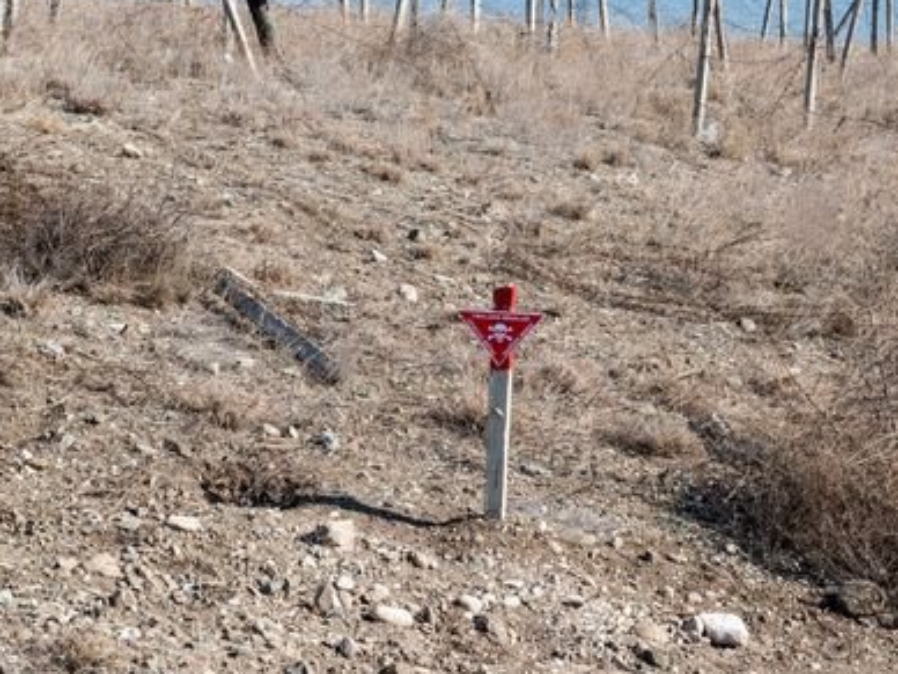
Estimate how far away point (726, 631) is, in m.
5.250
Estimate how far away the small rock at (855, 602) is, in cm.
566.8
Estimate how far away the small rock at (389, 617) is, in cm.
492.6
